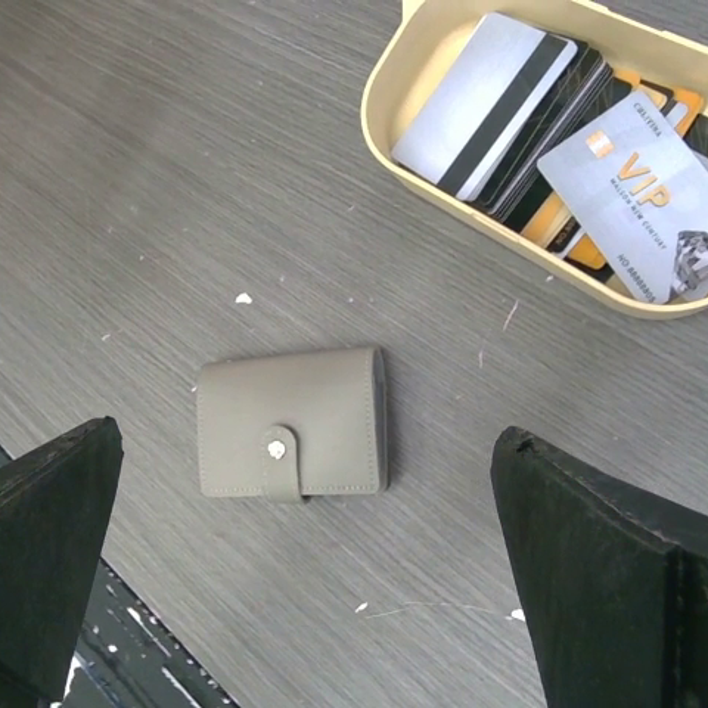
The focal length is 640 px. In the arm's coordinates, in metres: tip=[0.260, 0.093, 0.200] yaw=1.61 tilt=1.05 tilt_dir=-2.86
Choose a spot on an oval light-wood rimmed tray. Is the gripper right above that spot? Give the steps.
Oval light-wood rimmed tray: pixel (384, 120)
Spot straight below the gripper: (451, 439)
Error right in the image ≈ -0.024 m
Error up in the image ≈ 0.160 m
Image right, in the arm's axes = (cos(yaw), sin(yaw)) = (cos(1.61), sin(1.61)) = (-0.039, 0.999)
Image up, in the arm's axes = (-sin(yaw), cos(yaw)) = (-0.999, -0.039)
Move = error right × image right + error up × image up = -0.024 × (-0.039, 0.999) + 0.160 × (-0.999, -0.039) = (-0.159, -0.030) m
Target = tip + move = (0.260, 0.093) + (-0.159, -0.030) = (0.101, 0.063) m
Distance to move = √((-0.159)² + (-0.030)²) = 0.162 m
Lined up (within 0.02 m)? 0.162 ≥ 0.02, so no
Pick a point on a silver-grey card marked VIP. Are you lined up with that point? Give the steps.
Silver-grey card marked VIP: pixel (642, 193)
Spot straight below the gripper: (451, 439)
Error right in the image ≈ 0.091 m
Error up in the image ≈ 0.107 m
Image right, in the arm's axes = (cos(yaw), sin(yaw)) = (cos(1.61), sin(1.61)) = (-0.039, 0.999)
Image up, in the arm's axes = (-sin(yaw), cos(yaw)) = (-0.999, -0.039)
Move = error right × image right + error up × image up = 0.091 × (-0.039, 0.999) + 0.107 × (-0.999, -0.039) = (-0.110, 0.087) m
Target = tip + move = (0.260, 0.093) + (-0.110, 0.087) = (0.150, 0.180) m
Distance to move = √((-0.110)² + 0.087²) = 0.140 m
Lined up (within 0.02 m)? 0.140 ≥ 0.02, so no
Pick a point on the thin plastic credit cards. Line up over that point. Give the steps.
Thin plastic credit cards: pixel (570, 133)
Spot straight below the gripper: (451, 439)
Error right in the image ≈ 0.064 m
Error up in the image ≈ 0.141 m
Image right, in the arm's axes = (cos(yaw), sin(yaw)) = (cos(1.61), sin(1.61)) = (-0.039, 0.999)
Image up, in the arm's axes = (-sin(yaw), cos(yaw)) = (-0.999, -0.039)
Move = error right × image right + error up × image up = 0.064 × (-0.039, 0.999) + 0.141 × (-0.999, -0.039) = (-0.143, 0.058) m
Target = tip + move = (0.260, 0.093) + (-0.143, 0.058) = (0.117, 0.151) m
Distance to move = √((-0.143)² + 0.058²) = 0.154 m
Lined up before the move (within 0.02 m)? 0.154 ≥ 0.02, so no
